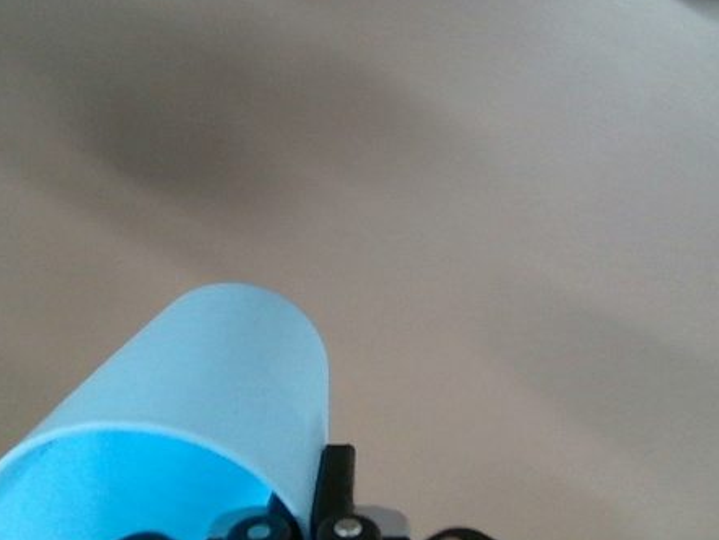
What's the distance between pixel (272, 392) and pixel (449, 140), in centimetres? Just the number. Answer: 21.3
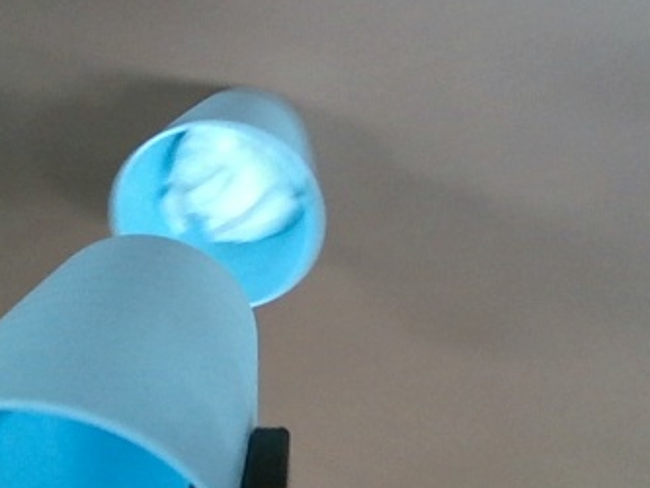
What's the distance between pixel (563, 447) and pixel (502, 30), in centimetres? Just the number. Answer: 23.2
